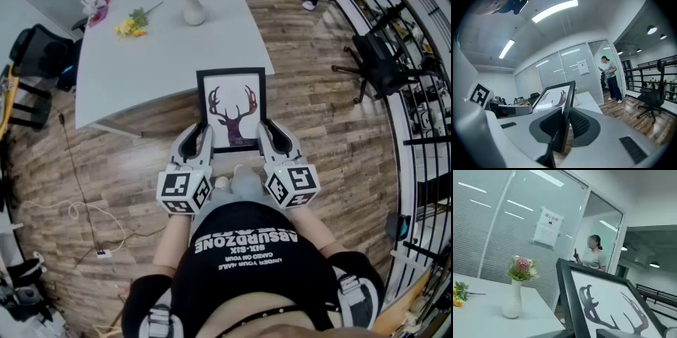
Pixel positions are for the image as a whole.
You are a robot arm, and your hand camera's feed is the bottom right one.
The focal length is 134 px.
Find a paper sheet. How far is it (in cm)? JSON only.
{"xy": [550, 227], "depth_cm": 183.8}
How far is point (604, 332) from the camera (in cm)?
9.9
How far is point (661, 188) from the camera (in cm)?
222.0
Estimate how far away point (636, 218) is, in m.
2.55
